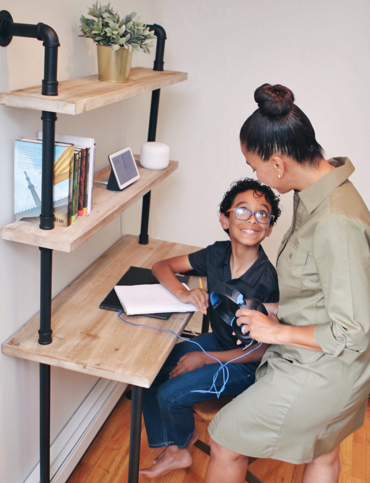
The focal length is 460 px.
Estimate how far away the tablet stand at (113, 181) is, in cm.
174.5
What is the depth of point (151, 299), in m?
1.765
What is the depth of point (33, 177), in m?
1.301
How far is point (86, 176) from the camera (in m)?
1.431
